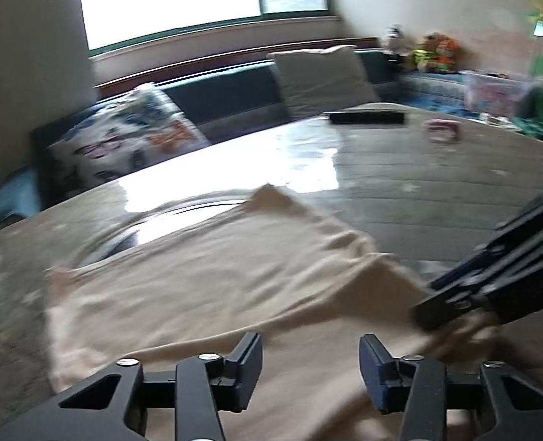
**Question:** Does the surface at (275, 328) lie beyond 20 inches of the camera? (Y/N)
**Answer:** N

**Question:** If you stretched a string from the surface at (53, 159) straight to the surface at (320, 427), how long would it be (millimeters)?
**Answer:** 1696 millimeters

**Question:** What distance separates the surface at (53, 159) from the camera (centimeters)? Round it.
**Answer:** 147 centimeters

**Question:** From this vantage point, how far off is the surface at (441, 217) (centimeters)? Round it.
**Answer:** 35 centimeters

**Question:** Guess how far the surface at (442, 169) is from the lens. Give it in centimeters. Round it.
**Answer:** 45 centimeters

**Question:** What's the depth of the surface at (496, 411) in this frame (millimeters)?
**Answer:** 60 millimeters

